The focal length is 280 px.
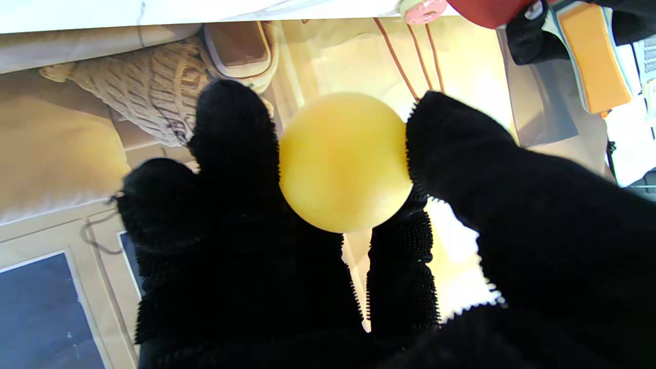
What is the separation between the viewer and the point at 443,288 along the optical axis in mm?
614

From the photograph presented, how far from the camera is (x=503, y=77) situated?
784 millimetres

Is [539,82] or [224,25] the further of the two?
[539,82]

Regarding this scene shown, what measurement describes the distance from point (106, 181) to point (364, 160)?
46.3cm

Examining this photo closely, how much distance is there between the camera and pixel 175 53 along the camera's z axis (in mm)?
459

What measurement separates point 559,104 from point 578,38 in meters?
0.891

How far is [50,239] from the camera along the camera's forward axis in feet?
1.273

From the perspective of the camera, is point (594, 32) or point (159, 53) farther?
point (159, 53)

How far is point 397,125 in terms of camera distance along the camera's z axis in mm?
97

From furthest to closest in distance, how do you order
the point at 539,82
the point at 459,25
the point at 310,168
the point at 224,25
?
the point at 539,82 → the point at 459,25 → the point at 224,25 → the point at 310,168

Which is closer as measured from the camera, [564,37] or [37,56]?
[564,37]

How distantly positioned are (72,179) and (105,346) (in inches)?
9.73

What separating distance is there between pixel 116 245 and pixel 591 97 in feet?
1.910

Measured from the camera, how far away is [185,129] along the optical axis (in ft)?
1.490

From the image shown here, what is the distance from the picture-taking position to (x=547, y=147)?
0.846 meters

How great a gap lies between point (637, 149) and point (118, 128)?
231.2cm

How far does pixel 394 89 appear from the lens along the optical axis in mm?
616

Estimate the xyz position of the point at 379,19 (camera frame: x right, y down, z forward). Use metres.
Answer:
(0.117, -0.364, 0.616)

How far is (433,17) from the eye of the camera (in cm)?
55.7

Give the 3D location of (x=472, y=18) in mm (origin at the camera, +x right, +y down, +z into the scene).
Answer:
(122, -138, 231)

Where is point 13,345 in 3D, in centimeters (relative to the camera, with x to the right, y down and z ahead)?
(-42.5, 21.9, 36.9)

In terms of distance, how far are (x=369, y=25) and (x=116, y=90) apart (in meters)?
0.496

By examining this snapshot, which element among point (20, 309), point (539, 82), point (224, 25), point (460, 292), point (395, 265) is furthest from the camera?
point (539, 82)
